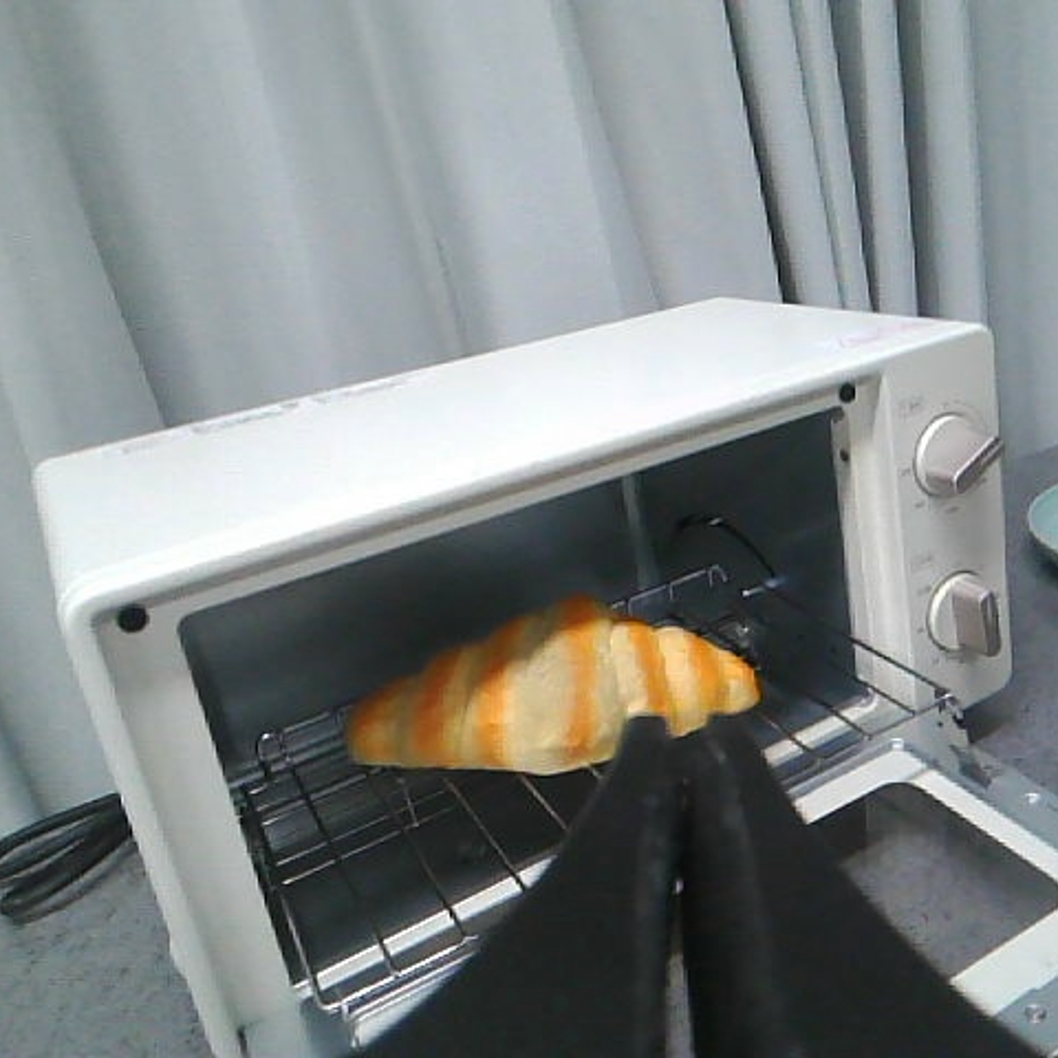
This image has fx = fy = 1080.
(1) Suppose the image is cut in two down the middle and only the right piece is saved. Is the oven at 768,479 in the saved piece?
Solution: yes
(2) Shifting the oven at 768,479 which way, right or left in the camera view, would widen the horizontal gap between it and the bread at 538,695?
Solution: right
